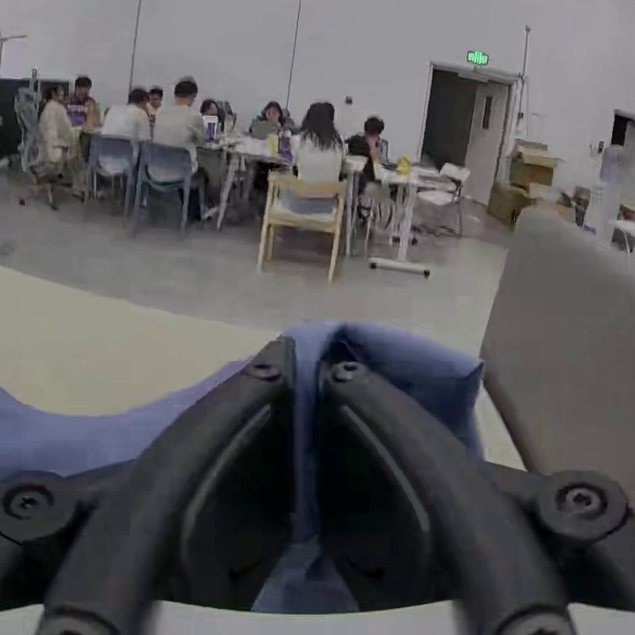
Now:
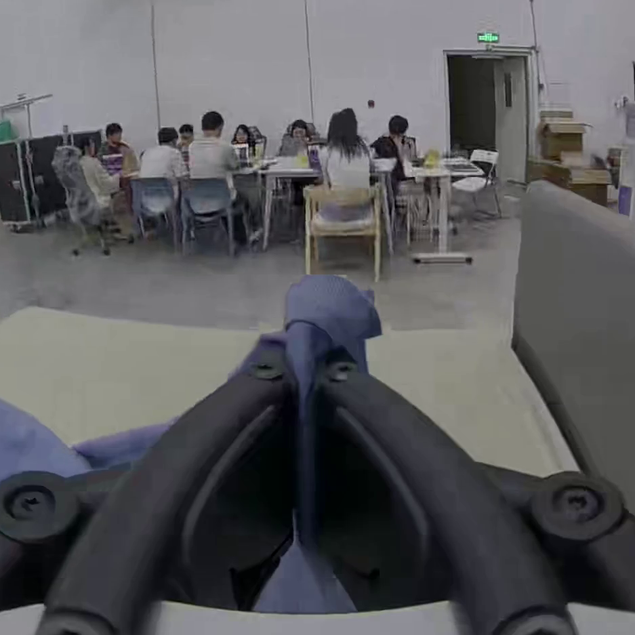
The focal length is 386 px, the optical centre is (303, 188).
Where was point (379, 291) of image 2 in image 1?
[333, 291]
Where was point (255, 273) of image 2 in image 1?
[204, 252]
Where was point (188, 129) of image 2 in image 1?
[158, 93]
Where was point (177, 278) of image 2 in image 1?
[122, 246]
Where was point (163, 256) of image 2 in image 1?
[112, 220]
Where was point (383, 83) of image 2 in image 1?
[365, 82]
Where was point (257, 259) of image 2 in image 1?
[207, 238]
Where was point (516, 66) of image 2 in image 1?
[499, 91]
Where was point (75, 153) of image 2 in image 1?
[35, 100]
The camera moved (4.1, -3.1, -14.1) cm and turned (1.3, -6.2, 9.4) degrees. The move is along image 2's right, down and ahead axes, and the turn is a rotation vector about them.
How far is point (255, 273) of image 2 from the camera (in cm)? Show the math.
Same point in image 1: (204, 252)
Lens distortion: small
Corrected for the turn = (204, 252) rotated by (-1.3, 6.2, -9.4) degrees = (259, 271)
Disparity in x = 259 - 255 = 4 px, too small to triangulate
Depth by eye ~ 310.6 cm
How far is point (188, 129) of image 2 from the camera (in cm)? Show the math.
Same point in image 1: (158, 93)
Lens distortion: too large to triangulate
Depth by eye ~ 507.2 cm
